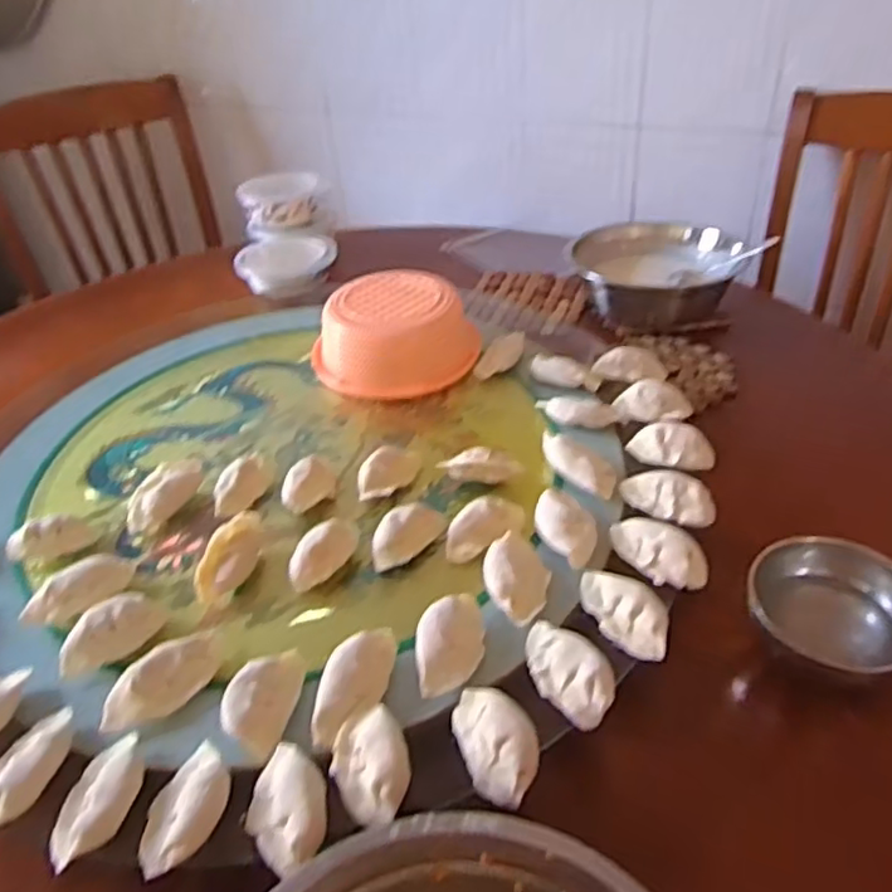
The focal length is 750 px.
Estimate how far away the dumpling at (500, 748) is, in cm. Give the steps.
Edges: (467, 688), (514, 810)
Actual size ≈ 7.5 cm
Size in the image = √((514 - 467)² + (810 - 688)²) = 131 px
Distance from the camera = focal length · actual size / size in the image = 750 · 7.5 / 131 = 42.9 cm
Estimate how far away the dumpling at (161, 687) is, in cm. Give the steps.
Edges: (100, 728), (222, 638)
Actual size ≈ 9.6 cm
Size in the image = √((222 - 100)² + (728 - 638)²) = 152 px
Distance from the camera = focal length · actual size / size in the image = 750 · 9.6 / 152 = 47.4 cm
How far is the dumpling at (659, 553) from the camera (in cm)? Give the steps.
Edges: (621, 521), (705, 585)
Actual size ≈ 7.6 cm
Size in the image = √((705 - 621)² + (585 - 521)²) = 106 px
Distance from the camera = focal length · actual size / size in the image = 750 · 7.6 / 106 = 53.8 cm
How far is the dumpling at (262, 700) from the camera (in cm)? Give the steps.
Edges: (296, 650), (248, 754)
Actual size ≈ 7.0 cm
Size in the image = √((296 - 248)² + (754 - 650)²) = 115 px
Distance from the camera = focal length · actual size / size in the image = 750 · 7.0 / 115 = 45.7 cm
